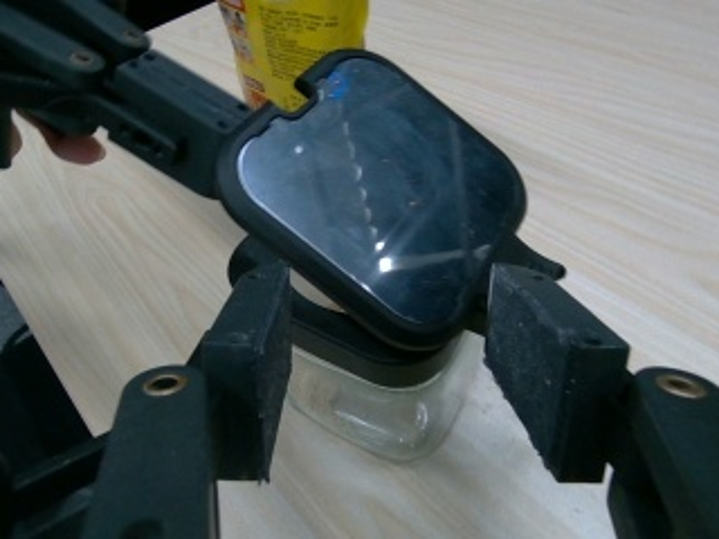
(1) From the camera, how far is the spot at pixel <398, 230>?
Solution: Roughly 131 mm
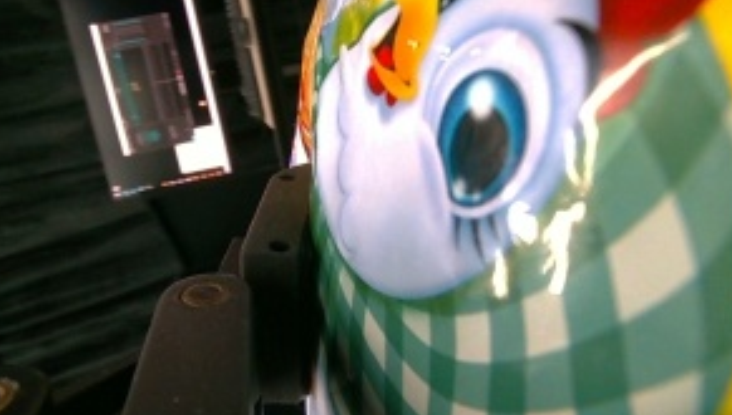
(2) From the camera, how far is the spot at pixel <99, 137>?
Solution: Roughly 1637 mm
